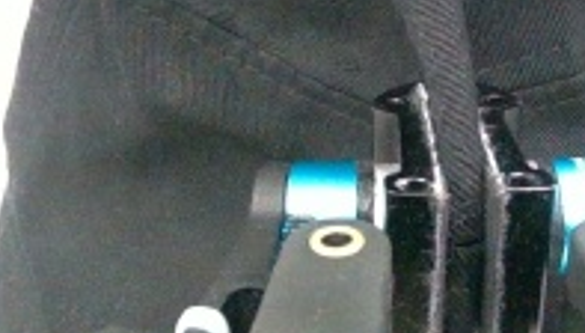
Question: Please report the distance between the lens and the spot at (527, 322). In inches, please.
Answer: About 3.4 inches.

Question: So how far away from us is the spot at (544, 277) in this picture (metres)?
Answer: About 0.083 metres.

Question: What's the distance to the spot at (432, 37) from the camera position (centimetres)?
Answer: About 9.2 centimetres.

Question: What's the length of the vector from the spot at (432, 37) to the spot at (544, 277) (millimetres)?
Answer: About 37 millimetres.

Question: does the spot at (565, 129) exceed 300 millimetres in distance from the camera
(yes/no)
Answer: No.

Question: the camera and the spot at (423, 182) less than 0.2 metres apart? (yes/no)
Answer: Yes.

